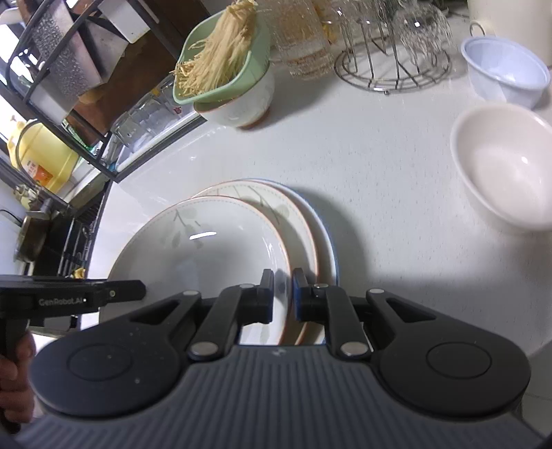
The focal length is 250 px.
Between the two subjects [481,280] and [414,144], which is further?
[414,144]

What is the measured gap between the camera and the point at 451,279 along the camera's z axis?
0.482ft

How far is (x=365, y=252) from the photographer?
188 millimetres

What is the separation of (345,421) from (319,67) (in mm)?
379

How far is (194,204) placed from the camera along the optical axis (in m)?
0.202

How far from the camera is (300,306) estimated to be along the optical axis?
9.4 centimetres

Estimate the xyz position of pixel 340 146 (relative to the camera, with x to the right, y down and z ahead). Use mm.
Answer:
(62, -67, 250)

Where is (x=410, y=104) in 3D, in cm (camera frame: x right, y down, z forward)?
(14.4, -11.8, 23.7)

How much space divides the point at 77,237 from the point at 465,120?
0.862 m

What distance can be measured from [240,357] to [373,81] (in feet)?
1.071

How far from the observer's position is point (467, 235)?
155 millimetres

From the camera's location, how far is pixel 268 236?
0.553ft

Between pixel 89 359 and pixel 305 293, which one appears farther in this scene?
pixel 305 293

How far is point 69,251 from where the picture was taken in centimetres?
53.3

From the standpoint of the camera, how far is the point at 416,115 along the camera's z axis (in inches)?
8.96

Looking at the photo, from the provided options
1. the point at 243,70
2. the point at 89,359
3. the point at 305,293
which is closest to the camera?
the point at 89,359

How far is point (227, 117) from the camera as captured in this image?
290mm

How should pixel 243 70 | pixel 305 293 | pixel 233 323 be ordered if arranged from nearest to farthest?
1. pixel 233 323
2. pixel 305 293
3. pixel 243 70

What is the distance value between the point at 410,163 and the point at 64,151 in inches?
37.29

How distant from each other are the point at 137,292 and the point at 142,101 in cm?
39.7

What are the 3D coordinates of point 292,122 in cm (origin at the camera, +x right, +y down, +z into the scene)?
(1.6, -11.0, 30.2)

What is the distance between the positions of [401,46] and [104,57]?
462 millimetres
